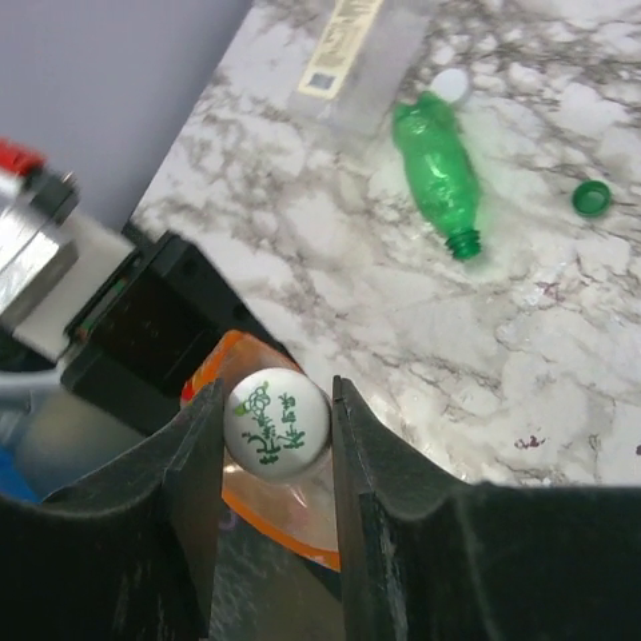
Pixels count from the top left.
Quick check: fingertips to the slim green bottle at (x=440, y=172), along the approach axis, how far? 32.5 centimeters
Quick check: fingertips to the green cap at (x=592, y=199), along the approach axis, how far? 28.7 centimeters
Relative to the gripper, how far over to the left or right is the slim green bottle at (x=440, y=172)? 13.0 centimeters to the right
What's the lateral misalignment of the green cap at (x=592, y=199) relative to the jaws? 25.5 centimeters to the right
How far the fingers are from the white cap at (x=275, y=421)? 1.7 centimeters
